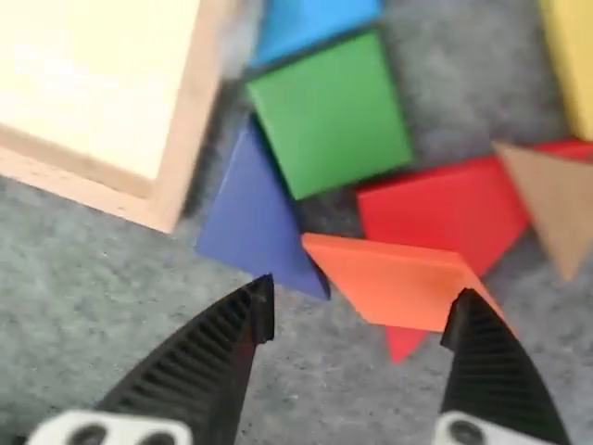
* **pixel (17, 31) camera depth:** 112 millimetres
* **pixel (578, 95) depth (from camera):** 114 millimetres
* **pixel (383, 20) depth value:** 108 millimetres
* **depth of pixel (309, 357):** 167 millimetres
* **pixel (246, 134) distance to camera:** 116 millimetres
* **nearest to cam (pixel (219, 402)|pixel (161, 316)):** pixel (219, 402)
